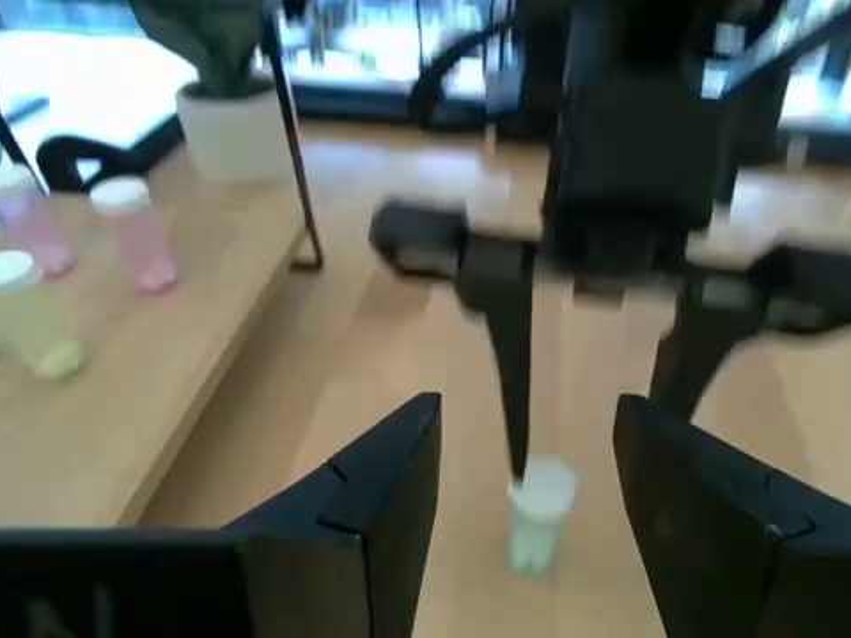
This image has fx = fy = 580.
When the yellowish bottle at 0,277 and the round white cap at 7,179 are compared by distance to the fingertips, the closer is the yellowish bottle.
